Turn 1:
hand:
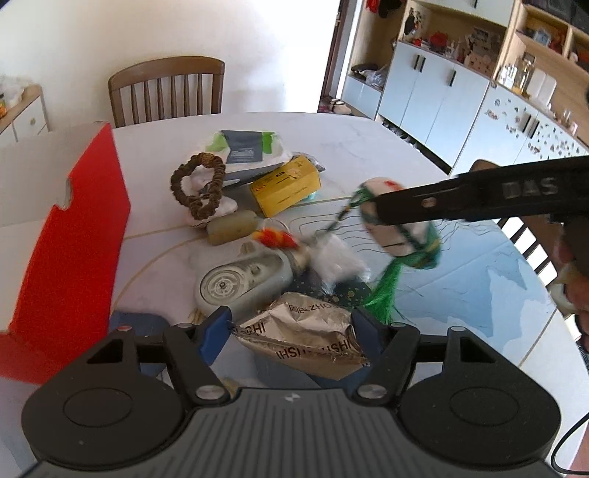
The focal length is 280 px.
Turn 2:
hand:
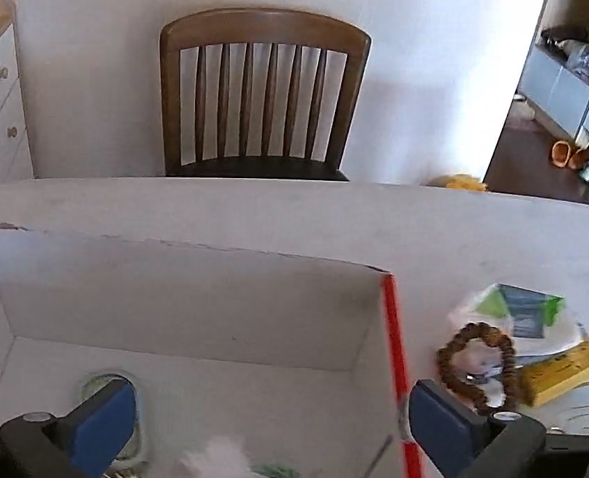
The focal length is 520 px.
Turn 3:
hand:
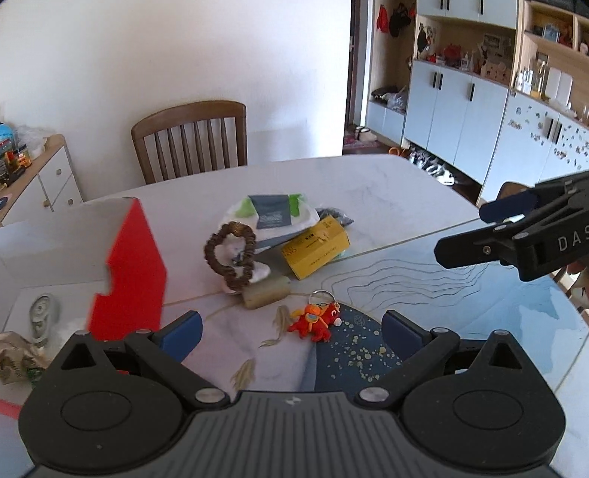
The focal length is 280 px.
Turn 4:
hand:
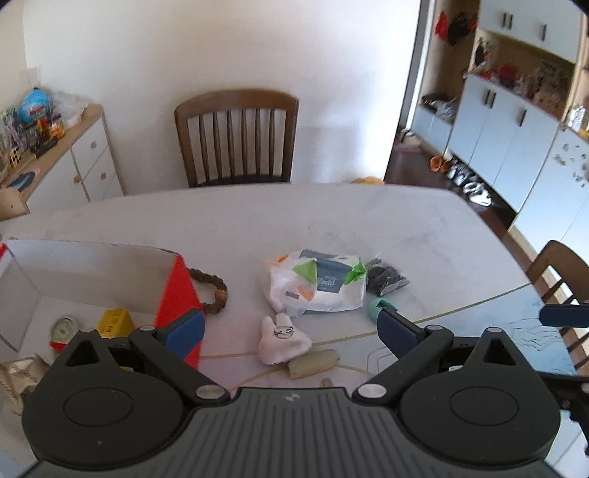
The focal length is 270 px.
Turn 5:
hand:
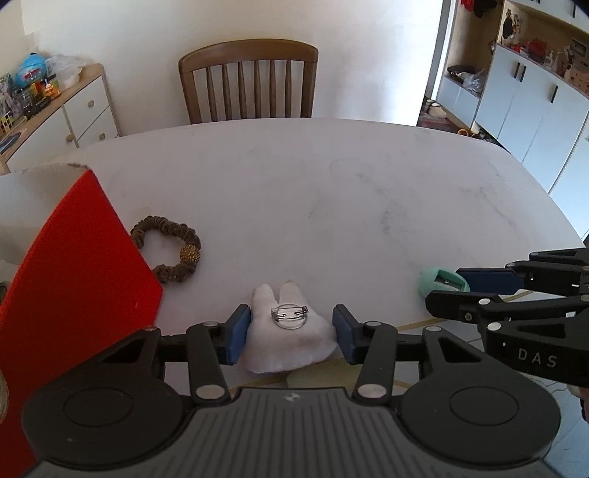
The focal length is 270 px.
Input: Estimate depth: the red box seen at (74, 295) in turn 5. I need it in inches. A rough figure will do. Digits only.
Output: 4
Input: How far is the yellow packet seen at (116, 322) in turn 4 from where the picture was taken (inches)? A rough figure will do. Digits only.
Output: 9
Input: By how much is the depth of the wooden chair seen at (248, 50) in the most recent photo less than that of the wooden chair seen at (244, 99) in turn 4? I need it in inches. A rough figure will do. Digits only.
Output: 7
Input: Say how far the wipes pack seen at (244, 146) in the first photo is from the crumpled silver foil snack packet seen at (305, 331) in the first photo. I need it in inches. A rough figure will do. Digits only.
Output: 9
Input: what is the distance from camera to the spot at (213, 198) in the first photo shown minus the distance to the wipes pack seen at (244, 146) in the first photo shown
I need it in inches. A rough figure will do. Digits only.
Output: -2
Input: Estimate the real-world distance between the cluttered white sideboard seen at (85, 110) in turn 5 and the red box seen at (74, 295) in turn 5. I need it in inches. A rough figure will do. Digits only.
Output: 36
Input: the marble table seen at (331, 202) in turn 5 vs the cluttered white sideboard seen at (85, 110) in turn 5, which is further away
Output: cluttered white sideboard
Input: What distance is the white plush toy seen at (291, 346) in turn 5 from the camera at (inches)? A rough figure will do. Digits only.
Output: 5
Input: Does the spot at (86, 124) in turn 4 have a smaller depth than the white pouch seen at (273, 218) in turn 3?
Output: no
